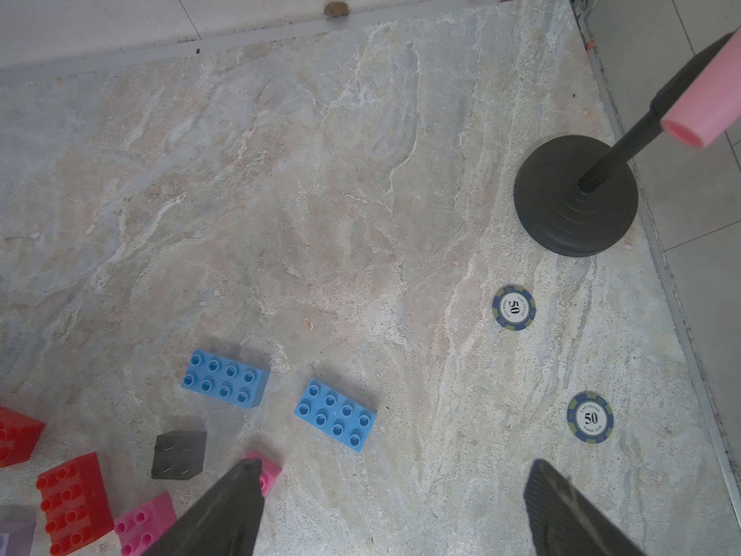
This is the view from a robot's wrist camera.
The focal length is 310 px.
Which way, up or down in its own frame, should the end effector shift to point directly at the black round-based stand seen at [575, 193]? up
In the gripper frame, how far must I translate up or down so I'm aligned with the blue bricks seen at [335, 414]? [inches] down: 4.4 in
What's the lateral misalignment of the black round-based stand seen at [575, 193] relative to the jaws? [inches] right: 6.8 in
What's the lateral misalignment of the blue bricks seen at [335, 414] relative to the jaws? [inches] left: 1.9 in
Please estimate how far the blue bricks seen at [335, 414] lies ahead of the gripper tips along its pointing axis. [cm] roughly 12.9 cm
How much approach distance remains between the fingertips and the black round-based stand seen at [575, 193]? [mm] roughly 241 mm
